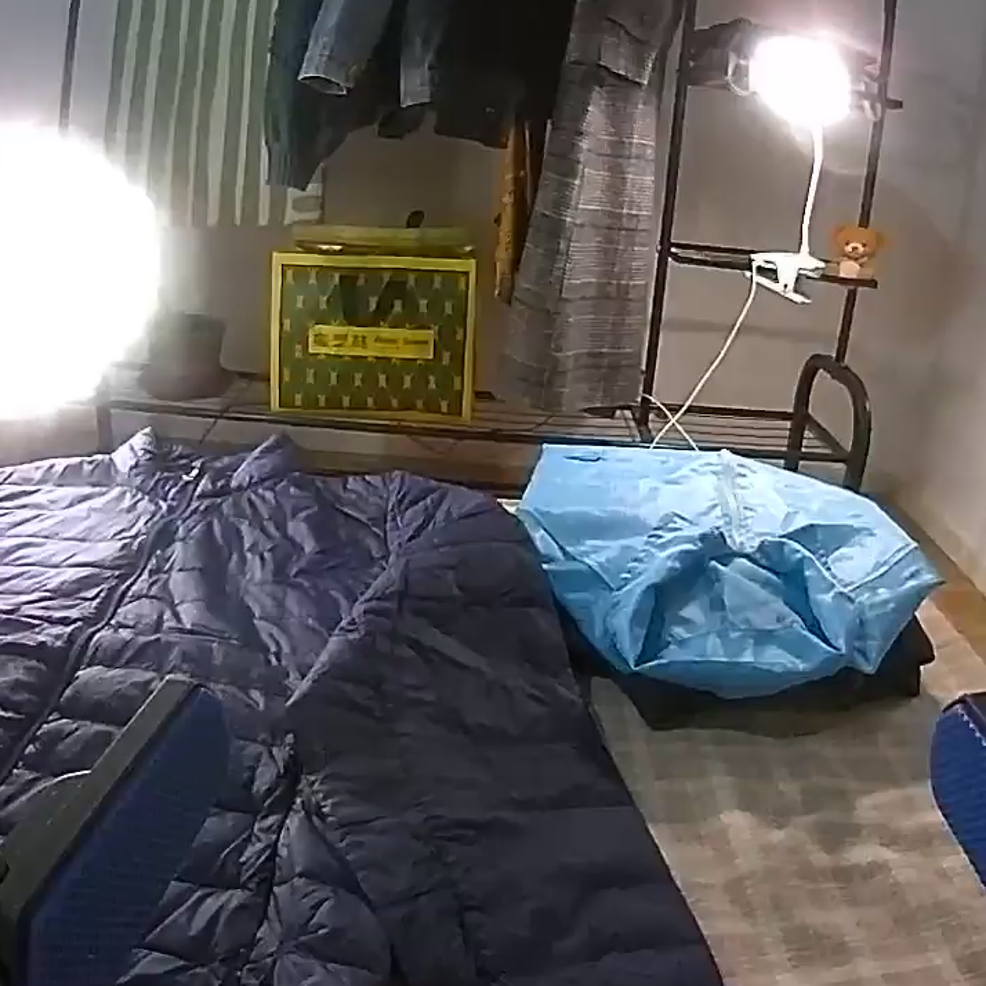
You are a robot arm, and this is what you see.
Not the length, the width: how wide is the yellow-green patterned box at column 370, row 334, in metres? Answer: approximately 0.330 metres
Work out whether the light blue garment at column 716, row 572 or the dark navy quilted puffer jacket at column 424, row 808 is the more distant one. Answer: the light blue garment
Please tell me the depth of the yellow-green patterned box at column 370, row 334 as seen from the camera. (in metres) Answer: approximately 1.317 metres
